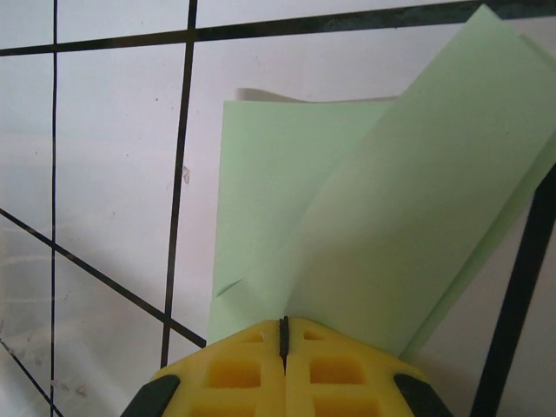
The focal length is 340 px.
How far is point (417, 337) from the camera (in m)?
0.074
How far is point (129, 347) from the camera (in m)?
0.146
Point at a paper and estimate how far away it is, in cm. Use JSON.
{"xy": [380, 241], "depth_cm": 7.5}
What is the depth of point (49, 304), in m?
0.193
